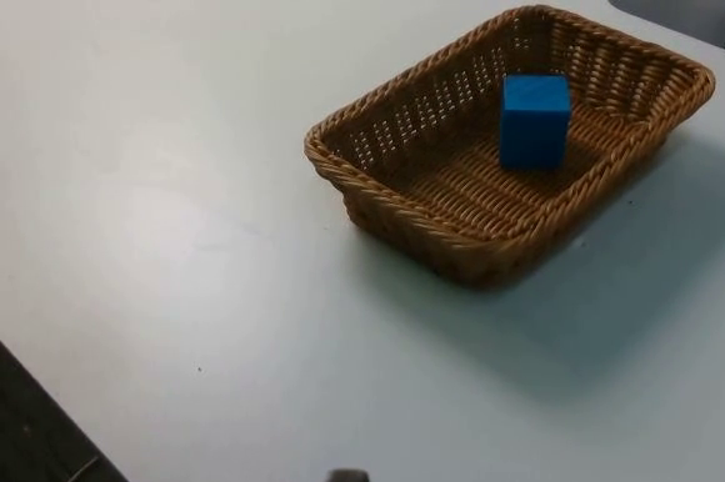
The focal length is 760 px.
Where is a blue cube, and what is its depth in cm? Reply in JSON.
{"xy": [534, 121], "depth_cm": 59.5}
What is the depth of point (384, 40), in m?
0.789
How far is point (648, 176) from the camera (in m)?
0.633
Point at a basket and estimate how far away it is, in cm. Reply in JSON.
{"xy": [409, 152], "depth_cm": 63.7}
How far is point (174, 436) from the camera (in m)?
0.468
